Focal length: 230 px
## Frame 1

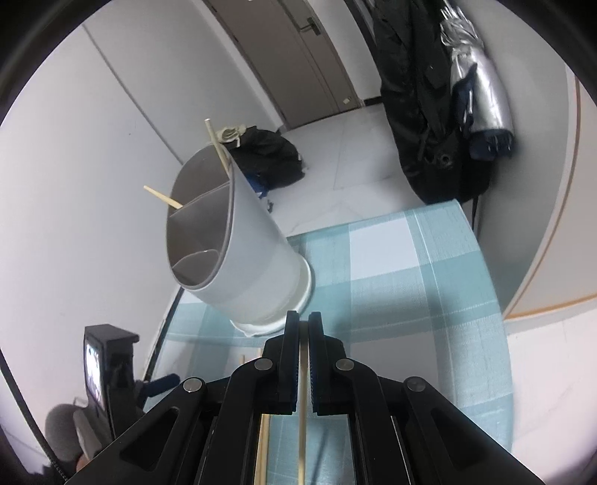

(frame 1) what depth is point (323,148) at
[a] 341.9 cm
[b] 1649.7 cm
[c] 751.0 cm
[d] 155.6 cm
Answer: d
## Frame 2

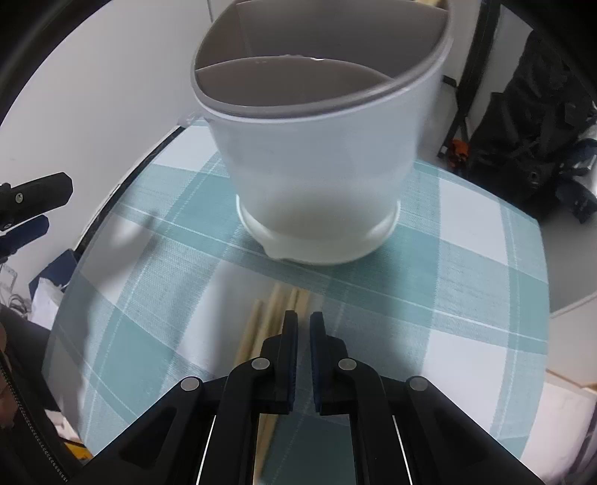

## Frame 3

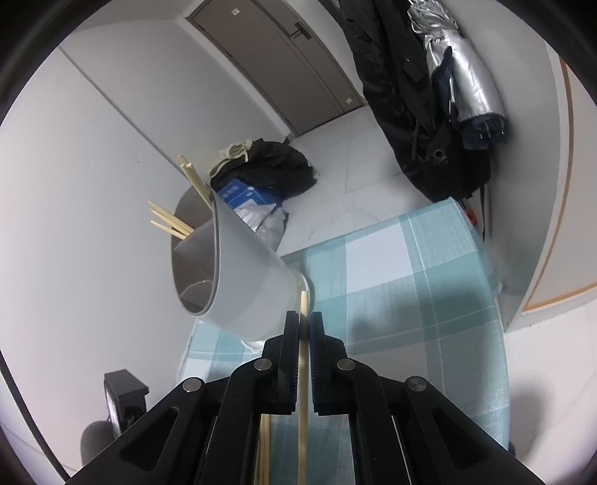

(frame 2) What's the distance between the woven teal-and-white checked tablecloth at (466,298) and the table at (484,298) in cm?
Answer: 1.9 cm.
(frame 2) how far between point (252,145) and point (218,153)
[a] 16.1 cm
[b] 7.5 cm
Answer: a
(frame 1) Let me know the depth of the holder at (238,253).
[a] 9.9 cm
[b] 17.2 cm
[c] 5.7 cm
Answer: b
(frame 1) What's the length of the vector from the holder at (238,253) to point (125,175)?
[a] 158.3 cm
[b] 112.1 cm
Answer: b
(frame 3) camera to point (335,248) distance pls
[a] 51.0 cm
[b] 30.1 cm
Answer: b
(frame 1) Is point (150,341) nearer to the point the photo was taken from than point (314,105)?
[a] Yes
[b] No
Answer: a
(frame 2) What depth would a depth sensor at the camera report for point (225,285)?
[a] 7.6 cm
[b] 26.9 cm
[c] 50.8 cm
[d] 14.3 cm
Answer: d
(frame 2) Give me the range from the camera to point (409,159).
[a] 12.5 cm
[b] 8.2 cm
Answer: b
